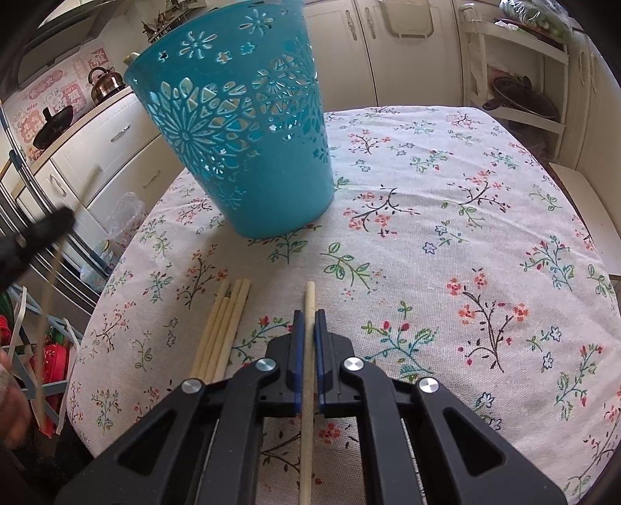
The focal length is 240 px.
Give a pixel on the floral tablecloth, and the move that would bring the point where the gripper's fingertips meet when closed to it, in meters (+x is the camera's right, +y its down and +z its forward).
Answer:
[446,241], offset (0.087, -0.049, 0.009)

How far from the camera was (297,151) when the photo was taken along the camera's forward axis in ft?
0.448

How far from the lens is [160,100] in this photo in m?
0.088

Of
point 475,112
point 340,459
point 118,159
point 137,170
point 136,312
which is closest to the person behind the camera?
point 340,459

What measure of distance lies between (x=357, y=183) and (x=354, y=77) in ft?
2.913

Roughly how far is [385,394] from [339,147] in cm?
25.0

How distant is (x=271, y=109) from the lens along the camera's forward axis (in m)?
0.108

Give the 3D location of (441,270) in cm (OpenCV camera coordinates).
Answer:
(7.8, 0.6, 12.7)

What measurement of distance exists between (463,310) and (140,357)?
22.4 centimetres

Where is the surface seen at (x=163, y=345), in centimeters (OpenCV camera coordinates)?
(-11.0, 6.3, 14.4)

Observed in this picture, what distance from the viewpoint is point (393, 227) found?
0.158m

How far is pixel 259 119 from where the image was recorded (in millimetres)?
109

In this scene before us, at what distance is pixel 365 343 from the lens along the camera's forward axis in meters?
0.115

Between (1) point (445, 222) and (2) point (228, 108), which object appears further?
(1) point (445, 222)

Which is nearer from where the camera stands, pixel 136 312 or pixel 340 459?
pixel 340 459

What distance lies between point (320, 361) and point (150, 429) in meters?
0.065

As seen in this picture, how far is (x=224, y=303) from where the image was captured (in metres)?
0.151

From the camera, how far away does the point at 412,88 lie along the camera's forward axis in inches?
27.80
